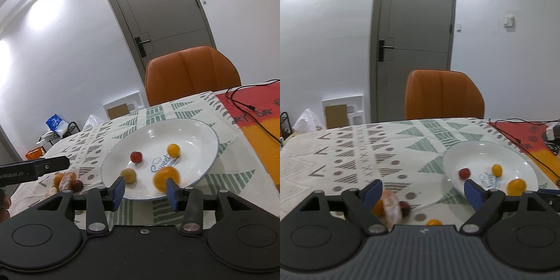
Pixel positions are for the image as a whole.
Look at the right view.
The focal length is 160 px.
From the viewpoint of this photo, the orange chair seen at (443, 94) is 82 centimeters away.
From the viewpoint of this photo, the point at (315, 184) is 25 centimeters away.
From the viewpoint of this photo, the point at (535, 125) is 63 centimeters away.
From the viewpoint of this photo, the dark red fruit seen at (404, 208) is 22 centimeters away.
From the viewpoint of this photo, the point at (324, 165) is 30 centimeters away.
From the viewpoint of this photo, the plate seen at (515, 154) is 33 centimeters away.
